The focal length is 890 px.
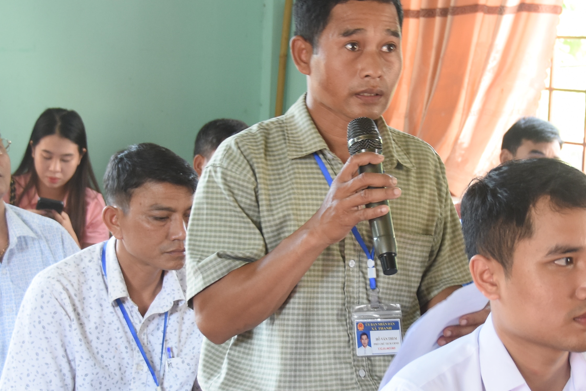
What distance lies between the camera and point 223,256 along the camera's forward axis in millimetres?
1615

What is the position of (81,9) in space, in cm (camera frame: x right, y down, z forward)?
(-105, -93, 463)

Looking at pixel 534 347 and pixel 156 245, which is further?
pixel 156 245

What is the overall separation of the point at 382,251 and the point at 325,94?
355 mm

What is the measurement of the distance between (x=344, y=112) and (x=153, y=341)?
88 cm

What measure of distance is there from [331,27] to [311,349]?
2.00ft

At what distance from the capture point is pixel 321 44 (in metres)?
1.73

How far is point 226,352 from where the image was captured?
5.55 feet

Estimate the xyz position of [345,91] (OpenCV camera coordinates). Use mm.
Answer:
(101, -198, 1702)

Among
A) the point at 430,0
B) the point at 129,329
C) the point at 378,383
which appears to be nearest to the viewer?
the point at 378,383

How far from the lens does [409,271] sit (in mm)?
1737

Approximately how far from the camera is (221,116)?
515 centimetres

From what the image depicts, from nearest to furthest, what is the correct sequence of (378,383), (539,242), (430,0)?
(539,242), (378,383), (430,0)

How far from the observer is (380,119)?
176 centimetres

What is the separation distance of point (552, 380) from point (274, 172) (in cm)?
63

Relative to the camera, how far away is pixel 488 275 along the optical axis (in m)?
1.46

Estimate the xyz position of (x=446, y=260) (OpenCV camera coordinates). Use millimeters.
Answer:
(313, 131, 1790)

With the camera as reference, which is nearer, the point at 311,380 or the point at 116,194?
the point at 311,380

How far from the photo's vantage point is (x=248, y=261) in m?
1.62

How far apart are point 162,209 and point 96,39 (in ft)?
8.57

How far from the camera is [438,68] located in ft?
14.2

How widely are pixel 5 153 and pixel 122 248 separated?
887 mm

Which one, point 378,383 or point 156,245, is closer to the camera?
point 378,383
